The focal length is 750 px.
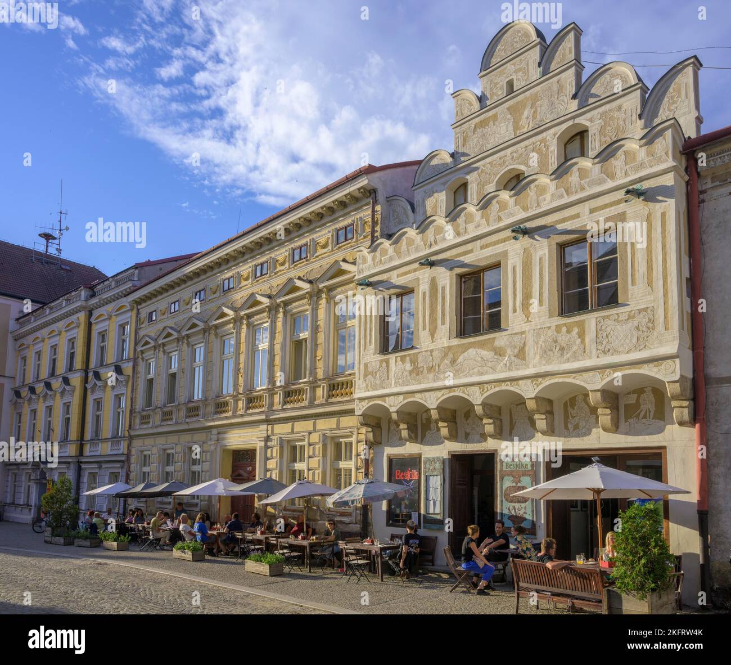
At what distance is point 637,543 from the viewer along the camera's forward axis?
1084 centimetres

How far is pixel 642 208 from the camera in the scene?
44.9ft

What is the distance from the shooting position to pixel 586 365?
13.9 m

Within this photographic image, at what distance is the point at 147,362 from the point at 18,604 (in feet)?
66.8

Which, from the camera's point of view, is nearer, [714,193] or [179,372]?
[714,193]

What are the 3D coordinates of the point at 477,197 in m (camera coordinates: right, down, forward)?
(2.72, -3.30, 18.19)

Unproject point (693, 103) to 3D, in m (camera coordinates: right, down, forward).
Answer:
(6.28, -4.37, 14.27)

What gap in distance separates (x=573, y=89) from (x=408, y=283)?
5.89 meters

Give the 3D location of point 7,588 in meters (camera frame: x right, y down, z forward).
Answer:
(-6.84, 4.88, 14.23)

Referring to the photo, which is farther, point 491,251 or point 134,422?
point 134,422

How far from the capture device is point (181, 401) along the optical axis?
28.8 m

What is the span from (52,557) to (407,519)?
10533 millimetres

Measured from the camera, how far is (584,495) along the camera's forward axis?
13297 mm

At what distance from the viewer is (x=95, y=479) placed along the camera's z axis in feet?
118

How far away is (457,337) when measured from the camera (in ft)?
55.8

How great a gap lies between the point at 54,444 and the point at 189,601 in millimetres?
29911

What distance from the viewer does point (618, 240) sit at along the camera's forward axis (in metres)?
14.1

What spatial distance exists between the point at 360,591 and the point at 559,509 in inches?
172

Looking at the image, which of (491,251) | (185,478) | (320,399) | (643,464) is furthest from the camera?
(185,478)

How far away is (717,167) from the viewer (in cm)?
1352

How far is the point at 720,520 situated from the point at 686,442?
1.38 meters
